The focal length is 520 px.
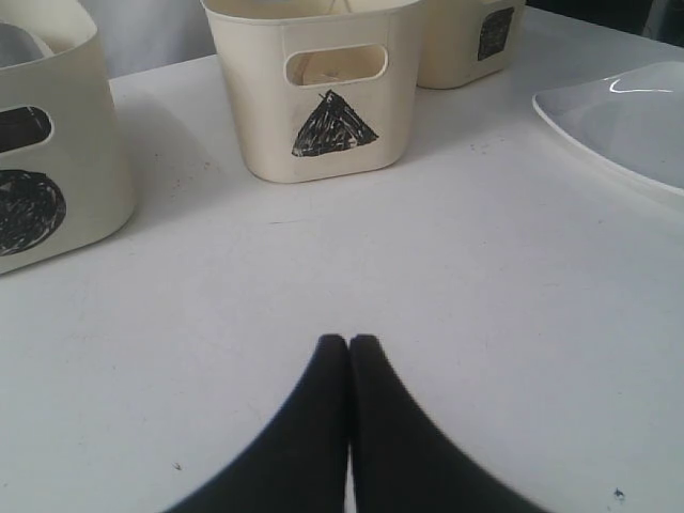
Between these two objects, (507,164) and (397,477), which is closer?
(397,477)

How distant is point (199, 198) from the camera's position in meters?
0.458

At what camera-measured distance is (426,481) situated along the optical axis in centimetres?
6.5

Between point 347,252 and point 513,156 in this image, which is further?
point 513,156

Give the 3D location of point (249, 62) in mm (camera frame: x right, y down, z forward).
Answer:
(-67, -126, 392)

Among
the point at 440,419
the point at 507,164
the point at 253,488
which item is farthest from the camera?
the point at 507,164

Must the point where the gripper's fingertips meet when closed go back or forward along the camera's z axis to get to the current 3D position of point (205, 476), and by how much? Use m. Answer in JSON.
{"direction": "forward", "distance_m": 0.133}

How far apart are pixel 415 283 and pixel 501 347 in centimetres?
7.3

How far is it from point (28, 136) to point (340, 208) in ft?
0.741

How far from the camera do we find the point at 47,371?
0.308 meters

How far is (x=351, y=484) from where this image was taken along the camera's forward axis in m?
0.095

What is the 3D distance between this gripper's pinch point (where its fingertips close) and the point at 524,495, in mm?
170

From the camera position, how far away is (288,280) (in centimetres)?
36.6

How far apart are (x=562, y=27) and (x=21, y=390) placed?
866 millimetres

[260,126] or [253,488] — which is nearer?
[253,488]

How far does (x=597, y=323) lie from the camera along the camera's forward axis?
0.325 metres

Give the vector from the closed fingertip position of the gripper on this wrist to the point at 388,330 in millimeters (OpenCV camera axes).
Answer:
(28, 29, 205)

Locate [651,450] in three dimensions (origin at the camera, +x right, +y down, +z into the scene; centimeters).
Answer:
(15.1, 10.5, 25.7)

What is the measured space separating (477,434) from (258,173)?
0.294 meters

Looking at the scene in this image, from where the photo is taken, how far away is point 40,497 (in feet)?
0.809

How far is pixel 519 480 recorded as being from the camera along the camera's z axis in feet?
0.807

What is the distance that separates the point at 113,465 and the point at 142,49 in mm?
617

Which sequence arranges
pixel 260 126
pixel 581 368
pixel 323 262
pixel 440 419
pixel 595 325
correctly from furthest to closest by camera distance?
1. pixel 260 126
2. pixel 323 262
3. pixel 595 325
4. pixel 581 368
5. pixel 440 419

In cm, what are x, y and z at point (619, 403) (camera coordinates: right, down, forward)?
(14.7, 9.0, 27.9)

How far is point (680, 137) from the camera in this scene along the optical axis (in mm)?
510

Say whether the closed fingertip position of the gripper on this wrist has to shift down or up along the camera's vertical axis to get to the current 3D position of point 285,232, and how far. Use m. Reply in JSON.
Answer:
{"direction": "up", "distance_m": 0.032}

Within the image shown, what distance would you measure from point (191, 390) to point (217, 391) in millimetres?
14
